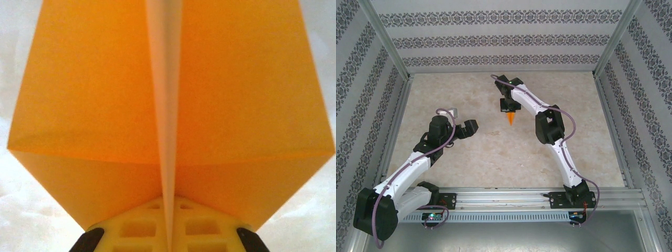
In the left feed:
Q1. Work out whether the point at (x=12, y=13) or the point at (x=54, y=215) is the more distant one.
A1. point at (x=54, y=215)

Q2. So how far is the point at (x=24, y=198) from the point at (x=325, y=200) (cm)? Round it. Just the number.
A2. 16

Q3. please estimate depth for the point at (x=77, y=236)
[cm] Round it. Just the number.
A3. 12

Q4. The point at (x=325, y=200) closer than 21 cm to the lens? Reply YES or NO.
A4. YES.

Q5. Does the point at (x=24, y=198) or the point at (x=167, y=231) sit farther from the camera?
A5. point at (x=24, y=198)

